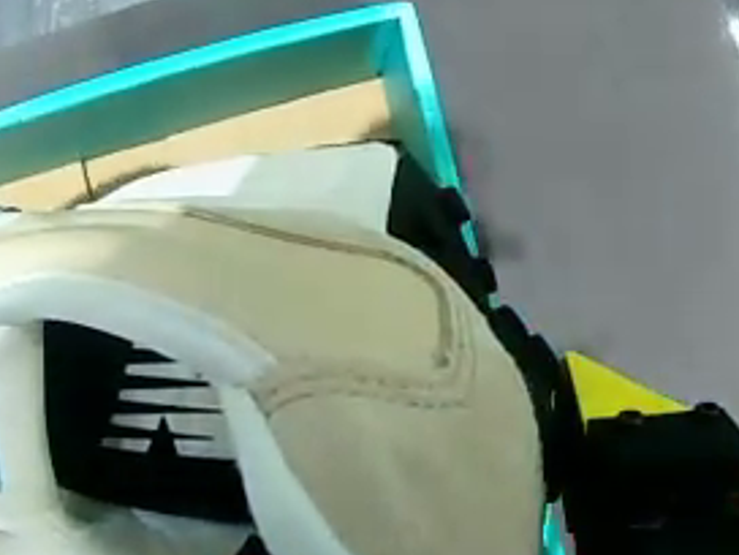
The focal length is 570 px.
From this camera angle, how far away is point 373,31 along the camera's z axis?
23.0cm

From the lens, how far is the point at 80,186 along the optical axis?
1.159 ft

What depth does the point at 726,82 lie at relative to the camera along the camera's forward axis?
36.3cm

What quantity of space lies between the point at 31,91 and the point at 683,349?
1.695 ft

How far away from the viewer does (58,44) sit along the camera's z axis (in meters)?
0.331

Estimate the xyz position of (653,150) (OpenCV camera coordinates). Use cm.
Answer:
(20.3, -8.8, 37.1)

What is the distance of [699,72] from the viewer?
1.182ft

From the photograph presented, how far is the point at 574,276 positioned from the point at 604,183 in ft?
0.227

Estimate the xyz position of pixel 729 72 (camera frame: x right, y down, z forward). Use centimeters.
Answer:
(27.7, -15.3, 36.1)

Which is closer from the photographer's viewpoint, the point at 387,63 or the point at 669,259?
the point at 387,63

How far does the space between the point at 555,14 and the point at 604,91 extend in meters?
0.064

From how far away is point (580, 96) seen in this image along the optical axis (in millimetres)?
360

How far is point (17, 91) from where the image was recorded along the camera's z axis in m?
0.336

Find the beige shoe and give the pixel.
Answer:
(313, 344)

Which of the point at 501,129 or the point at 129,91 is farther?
the point at 501,129

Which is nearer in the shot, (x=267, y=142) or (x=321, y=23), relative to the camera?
(x=321, y=23)

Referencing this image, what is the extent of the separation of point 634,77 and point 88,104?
0.349 m

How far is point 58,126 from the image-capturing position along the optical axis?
0.809 ft
